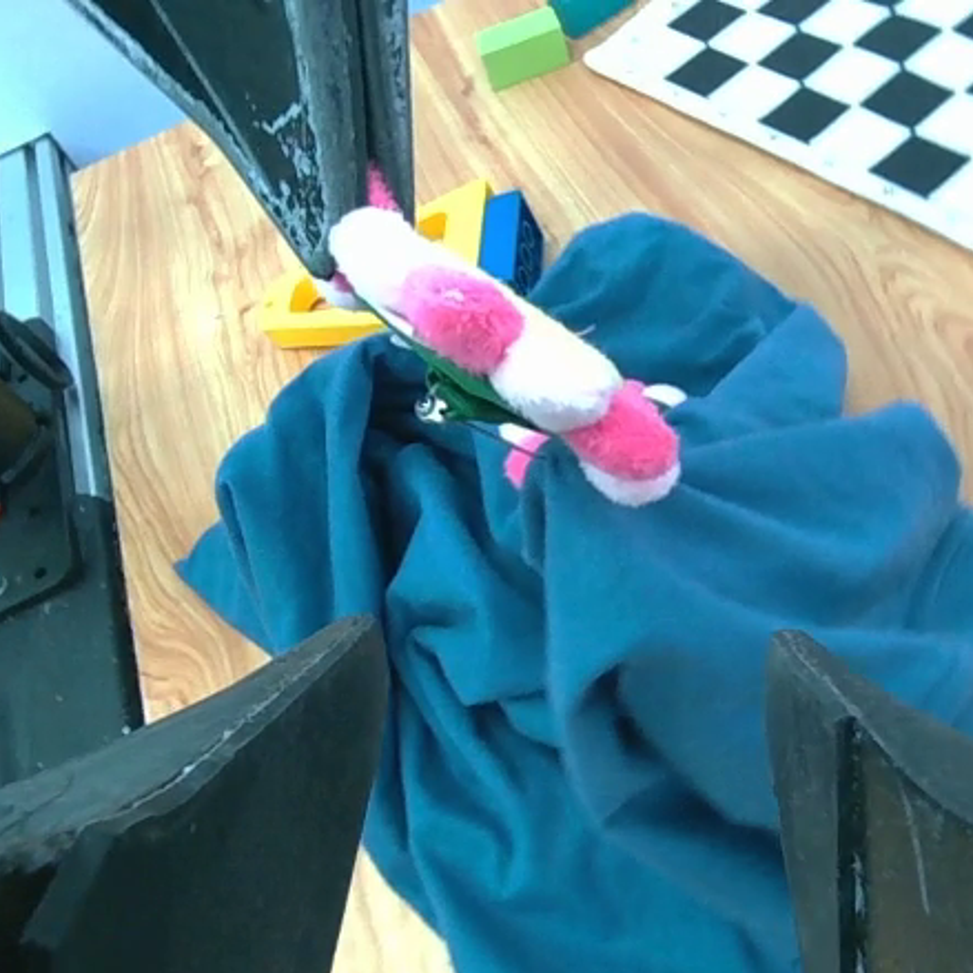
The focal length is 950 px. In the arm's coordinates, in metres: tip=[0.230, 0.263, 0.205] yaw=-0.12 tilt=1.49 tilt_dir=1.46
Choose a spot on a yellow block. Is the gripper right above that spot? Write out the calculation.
Yellow block: pixel (302, 322)
Where the gripper would land: (690, 910)
Gap right in the image: about -0.178 m
Gap up in the image: about 0.278 m
Image right, in the arm's axes = (cos(yaw), sin(yaw)) = (cos(-0.12), sin(-0.12)) = (0.993, -0.120)
Image up, in the arm's axes = (-sin(yaw), cos(yaw)) = (0.120, 0.993)
Move = gap right * image right + gap up * image up = -0.178 * (0.993, -0.120) + 0.278 * (0.120, 0.993) = (-0.143, 0.297) m
Goal = tip + move = (0.230, 0.263) + (-0.143, 0.297) = (0.087, 0.560) m
Distance to move = sqrt((-0.143)^2 + 0.297^2) = 0.330 m
Lined up (within 0.02 m)? 0.330 >= 0.02, so no
